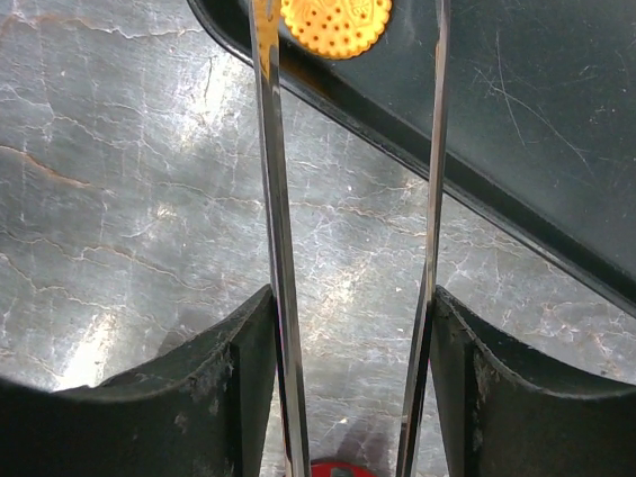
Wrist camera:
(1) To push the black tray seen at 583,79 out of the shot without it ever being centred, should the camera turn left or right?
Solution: left
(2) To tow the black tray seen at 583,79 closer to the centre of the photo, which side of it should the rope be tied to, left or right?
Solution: left
